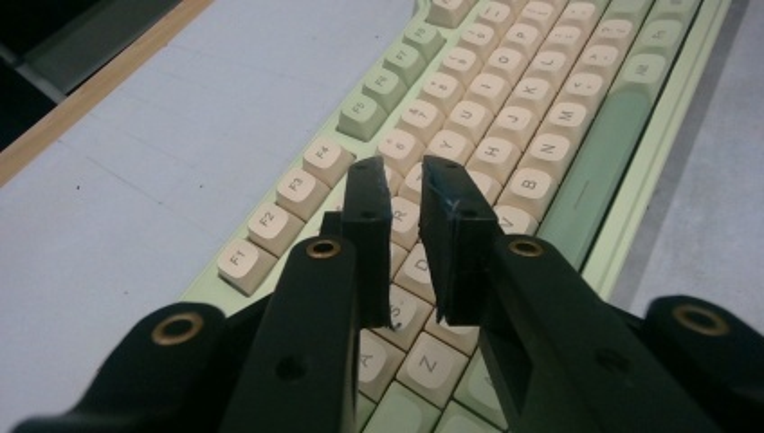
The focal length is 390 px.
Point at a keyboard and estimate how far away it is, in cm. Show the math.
Position in the image: (534, 89)
Opposite edges: (362, 79), (616, 271)
Size in the image = √((616 − 362)² + (271 − 79)²) = 318 px
Actual size ≈ 13.5 cm
Depth = focal length × actual size / size in the image = 390 × 13.5 / 318 = 16.6 cm
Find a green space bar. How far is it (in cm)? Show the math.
Position in the image: (577, 211)
Opposite edges: (574, 162), (619, 184)
Size in the image = √((619 − 574)² + (184 − 162)²) = 50 px
Actual size ≈ 1.8 cm
Depth = focal length × actual size / size in the image = 390 × 1.8 / 50 = 14.0 cm
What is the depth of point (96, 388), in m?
0.050
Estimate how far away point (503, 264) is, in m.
0.069
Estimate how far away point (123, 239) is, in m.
0.232
